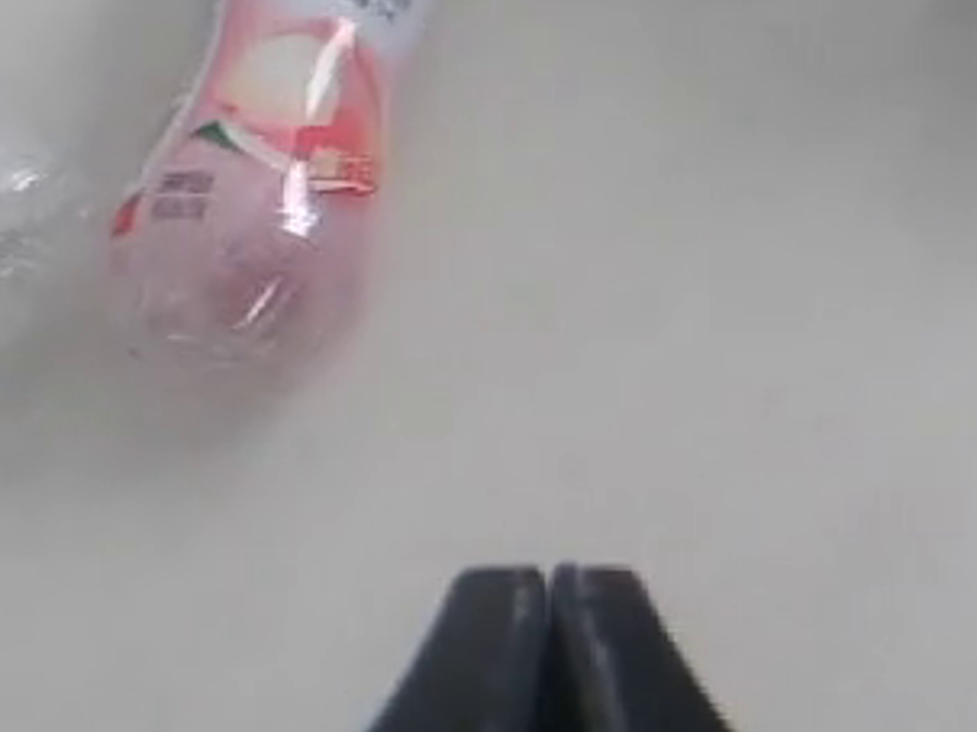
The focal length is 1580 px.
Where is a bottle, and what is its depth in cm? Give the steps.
Pixel: (243, 227)
Opposite edges: (210, 5), (406, 56)
Span in the image = sqrt((406 - 210)^2 + (56 - 5)^2) = 203 px
True span ≈ 5.2 cm
Distance from the camera = focal length * true span / span in the image = 1580 * 5.2 / 203 = 40.5 cm
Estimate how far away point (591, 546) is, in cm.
42.9
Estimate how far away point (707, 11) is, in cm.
50.4
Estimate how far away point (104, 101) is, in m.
0.452
